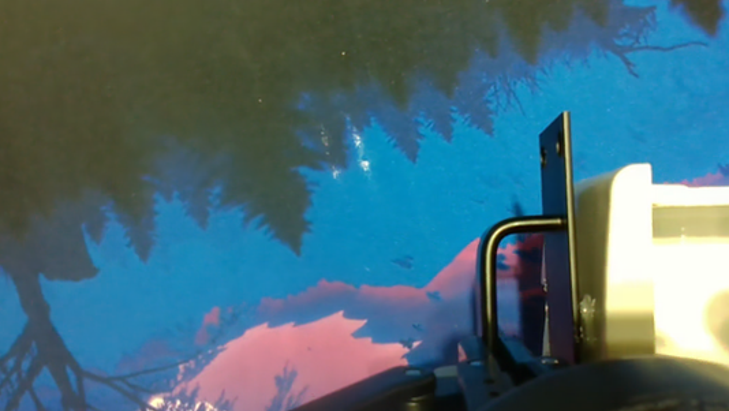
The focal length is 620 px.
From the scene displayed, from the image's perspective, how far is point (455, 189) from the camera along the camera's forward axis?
37.0 centimetres

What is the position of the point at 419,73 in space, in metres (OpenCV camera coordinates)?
(0.034, -0.080, 0.373)

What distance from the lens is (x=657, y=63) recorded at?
367 millimetres

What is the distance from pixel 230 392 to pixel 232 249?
8.5 cm

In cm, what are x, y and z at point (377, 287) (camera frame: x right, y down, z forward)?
(0.8, 4.9, 36.9)

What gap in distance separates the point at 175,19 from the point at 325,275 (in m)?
0.18

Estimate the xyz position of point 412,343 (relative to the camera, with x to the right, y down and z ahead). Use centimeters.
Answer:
(2.9, 8.2, 36.7)

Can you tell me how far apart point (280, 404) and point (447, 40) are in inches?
9.45

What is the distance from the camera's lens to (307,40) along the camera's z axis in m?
0.38

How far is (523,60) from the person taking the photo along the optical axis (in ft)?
1.22

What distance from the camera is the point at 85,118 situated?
379 millimetres

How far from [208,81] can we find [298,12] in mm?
68

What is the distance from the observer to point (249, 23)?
1.240 feet

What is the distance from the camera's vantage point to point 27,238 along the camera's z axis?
1.240 feet

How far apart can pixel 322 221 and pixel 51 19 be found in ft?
0.67

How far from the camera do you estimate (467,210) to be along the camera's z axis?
369 millimetres

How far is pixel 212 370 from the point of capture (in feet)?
1.22

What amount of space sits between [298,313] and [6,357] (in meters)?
0.17
